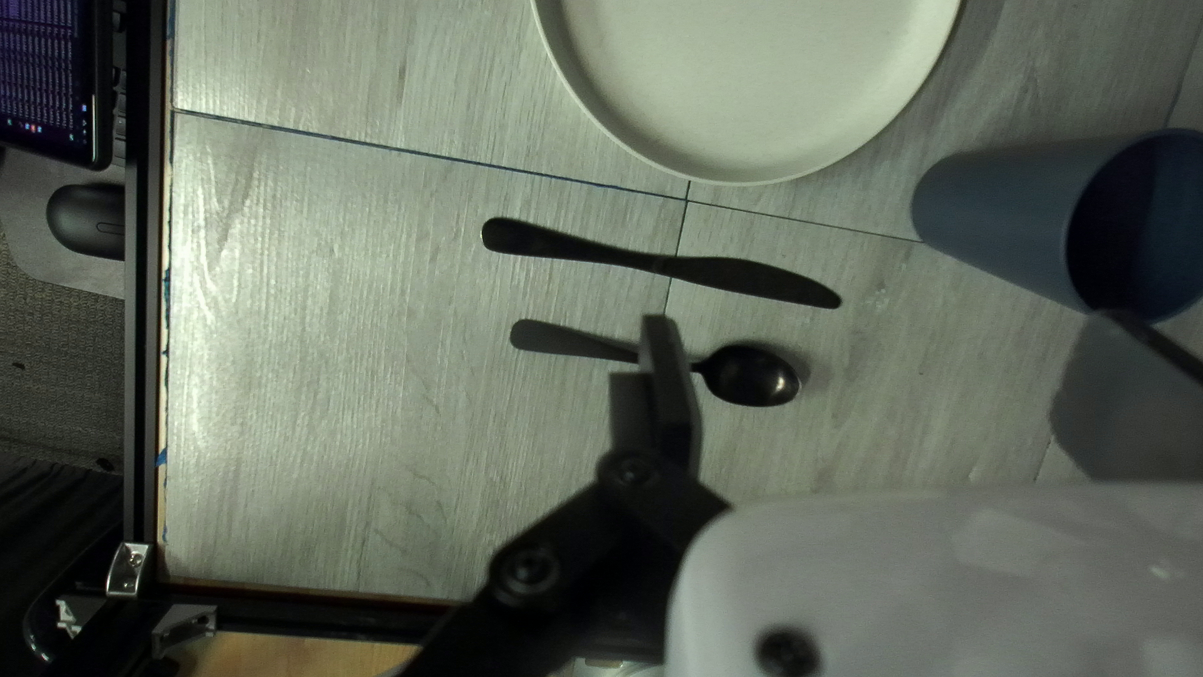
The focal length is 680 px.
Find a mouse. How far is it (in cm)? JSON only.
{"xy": [86, 217], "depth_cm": 82.1}
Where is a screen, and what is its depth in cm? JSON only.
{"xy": [51, 82], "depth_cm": 36.5}
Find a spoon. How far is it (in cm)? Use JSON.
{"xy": [751, 375], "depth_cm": 45.7}
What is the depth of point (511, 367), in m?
0.44
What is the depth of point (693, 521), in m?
0.10
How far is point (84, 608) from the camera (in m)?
0.43
